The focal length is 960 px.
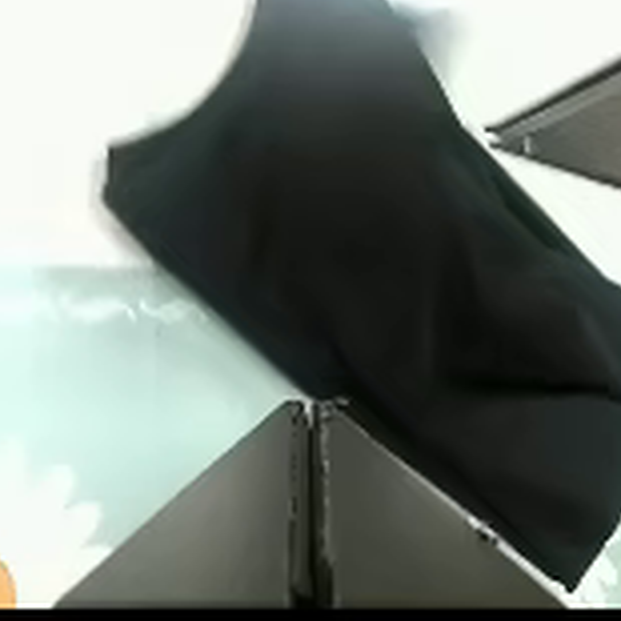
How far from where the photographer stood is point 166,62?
0.451 metres

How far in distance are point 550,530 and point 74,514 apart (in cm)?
25.1

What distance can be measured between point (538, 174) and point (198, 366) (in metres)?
0.265

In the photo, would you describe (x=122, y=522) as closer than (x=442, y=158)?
Yes

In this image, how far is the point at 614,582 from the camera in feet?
1.818

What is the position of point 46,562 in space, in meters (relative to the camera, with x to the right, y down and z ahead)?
(-0.102, 0.098, 0.376)

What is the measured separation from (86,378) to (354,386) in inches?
5.33

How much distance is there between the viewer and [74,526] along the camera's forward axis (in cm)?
38.5

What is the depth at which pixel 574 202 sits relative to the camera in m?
0.595

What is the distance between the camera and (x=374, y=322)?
48.2 cm

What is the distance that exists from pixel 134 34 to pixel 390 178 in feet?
0.491

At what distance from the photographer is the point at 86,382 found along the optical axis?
0.399 metres

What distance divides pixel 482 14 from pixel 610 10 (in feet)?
0.416

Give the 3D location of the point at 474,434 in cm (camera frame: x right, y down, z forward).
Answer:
(8.4, 6.3, 49.2)

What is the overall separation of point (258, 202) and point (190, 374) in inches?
3.61

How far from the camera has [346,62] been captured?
0.508 meters

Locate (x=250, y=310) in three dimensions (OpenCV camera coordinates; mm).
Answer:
(-28, 0, 448)

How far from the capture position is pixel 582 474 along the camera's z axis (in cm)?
50.9

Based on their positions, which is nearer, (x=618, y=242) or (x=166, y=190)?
(x=166, y=190)

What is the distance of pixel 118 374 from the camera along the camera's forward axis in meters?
0.408

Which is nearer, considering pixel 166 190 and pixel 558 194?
pixel 166 190
